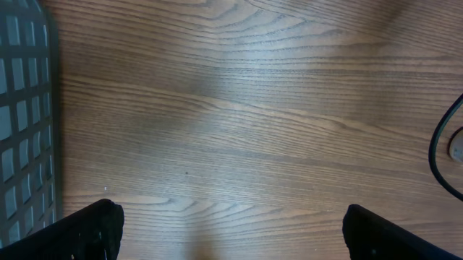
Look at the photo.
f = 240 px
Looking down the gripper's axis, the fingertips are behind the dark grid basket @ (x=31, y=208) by 4.2 in.
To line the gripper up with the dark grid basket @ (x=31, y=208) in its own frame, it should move 8.0 in to the left and 4.0 in down.
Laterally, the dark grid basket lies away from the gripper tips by 8.0 in to the left.
